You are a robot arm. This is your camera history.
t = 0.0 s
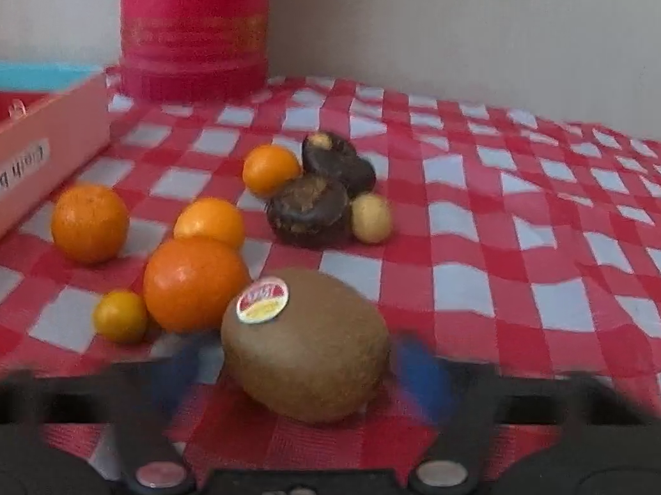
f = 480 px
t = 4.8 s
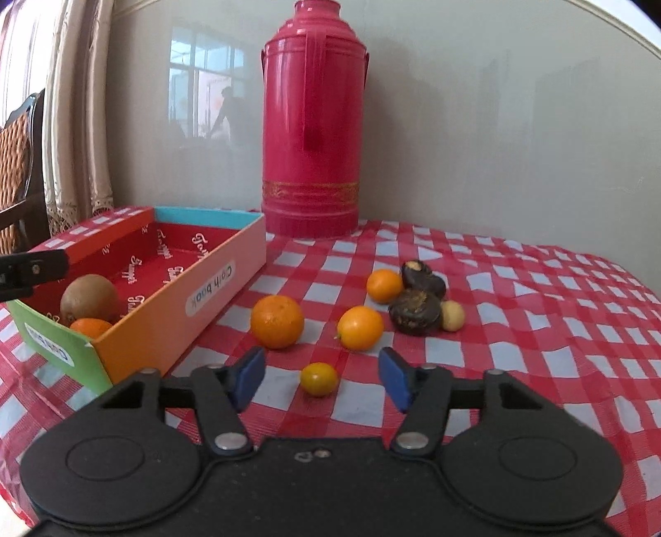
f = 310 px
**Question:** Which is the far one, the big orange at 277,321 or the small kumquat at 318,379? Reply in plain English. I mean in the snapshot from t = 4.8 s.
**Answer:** Of the big orange at 277,321 and the small kumquat at 318,379, the camera is farther from the big orange.

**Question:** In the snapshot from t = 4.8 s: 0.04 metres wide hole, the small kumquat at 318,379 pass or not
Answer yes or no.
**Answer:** yes

